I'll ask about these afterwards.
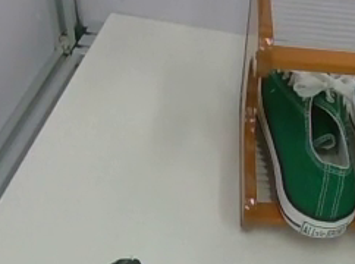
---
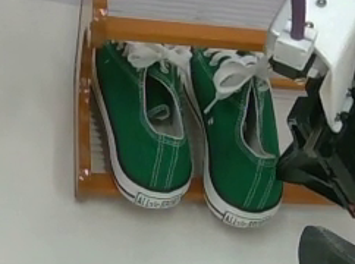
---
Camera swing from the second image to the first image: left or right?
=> left
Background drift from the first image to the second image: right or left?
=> left
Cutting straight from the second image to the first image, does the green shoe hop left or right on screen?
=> right
